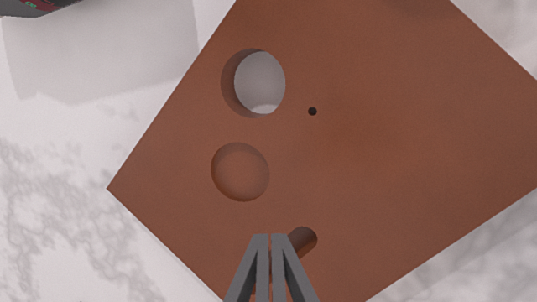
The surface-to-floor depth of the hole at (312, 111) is 0.8 cm.
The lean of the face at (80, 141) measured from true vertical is 90 deg.
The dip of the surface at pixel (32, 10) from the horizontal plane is 84 deg.
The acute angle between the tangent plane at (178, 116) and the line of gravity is 90 deg.
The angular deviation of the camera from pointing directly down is 21 deg.
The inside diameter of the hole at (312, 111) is 0.4 cm.
